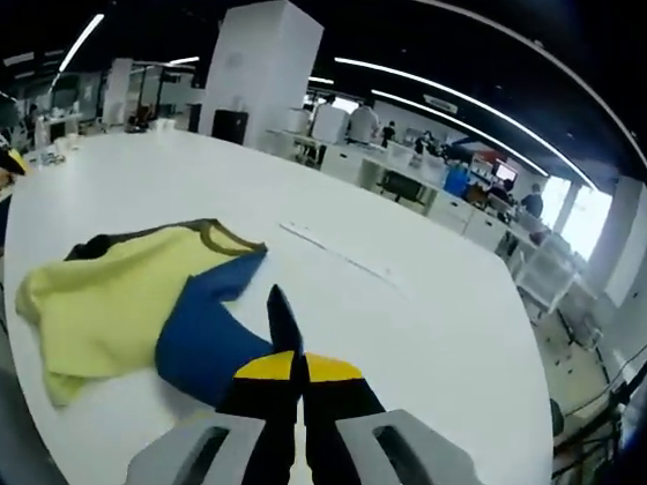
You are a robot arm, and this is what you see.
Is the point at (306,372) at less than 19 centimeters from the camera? yes
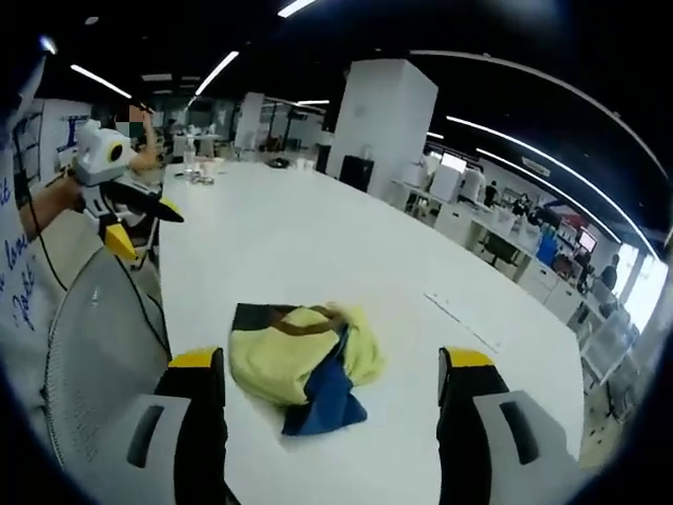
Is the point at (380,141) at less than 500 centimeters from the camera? yes
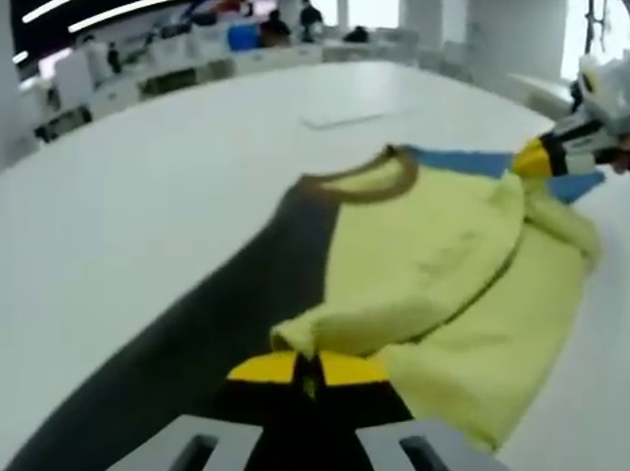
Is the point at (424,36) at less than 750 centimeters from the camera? yes
